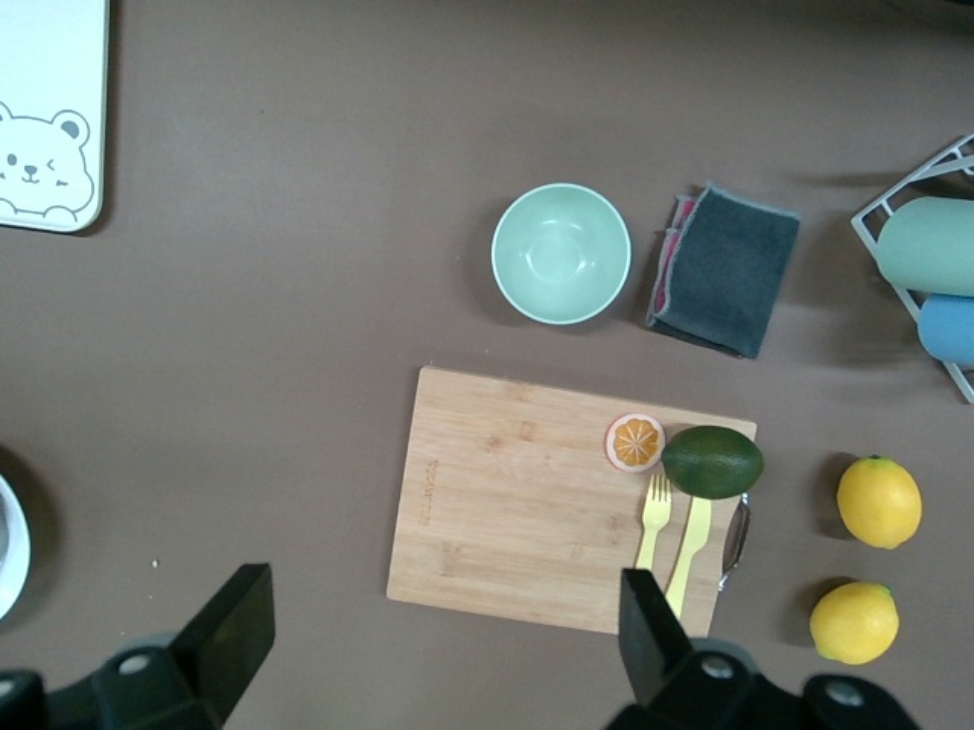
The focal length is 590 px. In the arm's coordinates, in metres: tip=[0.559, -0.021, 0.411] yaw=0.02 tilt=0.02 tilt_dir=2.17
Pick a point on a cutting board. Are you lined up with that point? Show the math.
Cutting board: pixel (502, 502)
Where the gripper would land: (479, 387)
Gap right in the picture ~ 0.021 m
Gap up in the picture ~ -0.114 m
Picture right, in the arm's axes = (cos(yaw), sin(yaw)) = (cos(0.02), sin(0.02)) = (1.000, 0.020)
Picture up, in the arm's axes = (-sin(yaw), cos(yaw)) = (-0.020, 1.000)
Move = gap right * picture right + gap up * picture up = 0.021 * (1.000, 0.020) + (-0.114) * (-0.020, 1.000) = (0.023, -0.114) m
Goal = tip + move = (0.559, -0.021) + (0.023, -0.114) = (0.582, -0.135) m
Distance to move = sqrt(0.023**2 + (-0.114)**2) = 0.116 m
Lined up (within 0.02 m)? 0.116 >= 0.02, so no
